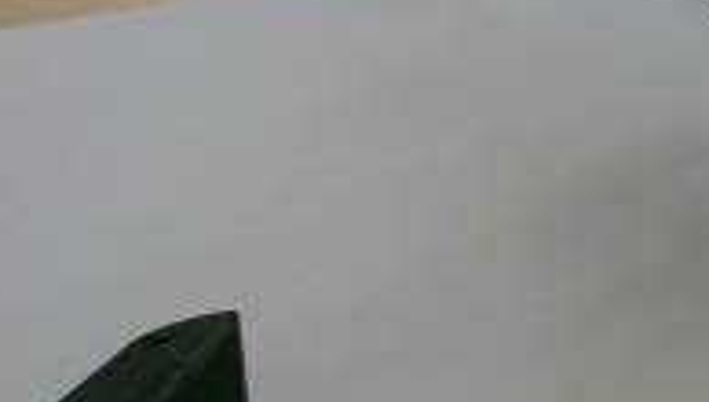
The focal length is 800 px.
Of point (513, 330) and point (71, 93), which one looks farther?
point (71, 93)

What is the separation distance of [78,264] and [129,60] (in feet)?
0.504

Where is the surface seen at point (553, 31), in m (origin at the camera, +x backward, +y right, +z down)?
(-0.538, 0.136, -0.115)

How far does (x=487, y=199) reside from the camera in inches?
14.76

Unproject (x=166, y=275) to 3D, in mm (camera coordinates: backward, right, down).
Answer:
(-316, -68, 29)

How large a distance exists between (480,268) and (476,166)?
0.077 metres

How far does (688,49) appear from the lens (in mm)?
544

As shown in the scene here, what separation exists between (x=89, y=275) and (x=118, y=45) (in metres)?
0.173

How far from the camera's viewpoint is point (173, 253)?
326 millimetres

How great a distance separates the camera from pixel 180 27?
47.3 cm

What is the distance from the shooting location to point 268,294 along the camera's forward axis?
1.024ft

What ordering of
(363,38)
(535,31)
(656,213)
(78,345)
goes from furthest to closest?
(535,31)
(363,38)
(656,213)
(78,345)

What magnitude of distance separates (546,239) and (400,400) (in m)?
0.120

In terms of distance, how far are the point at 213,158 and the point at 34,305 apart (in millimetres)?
108

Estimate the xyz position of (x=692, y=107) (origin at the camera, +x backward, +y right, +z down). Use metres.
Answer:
(-0.473, 0.210, -0.060)

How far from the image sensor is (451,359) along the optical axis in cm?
29.2

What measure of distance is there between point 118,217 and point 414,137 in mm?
148

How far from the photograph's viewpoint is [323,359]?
28.7 cm

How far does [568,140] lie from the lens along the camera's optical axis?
0.425 m

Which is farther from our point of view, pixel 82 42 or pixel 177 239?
pixel 82 42

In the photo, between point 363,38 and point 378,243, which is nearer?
point 378,243

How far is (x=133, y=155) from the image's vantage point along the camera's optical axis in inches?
14.71

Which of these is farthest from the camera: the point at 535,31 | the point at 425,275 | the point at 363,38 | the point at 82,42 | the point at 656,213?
the point at 535,31
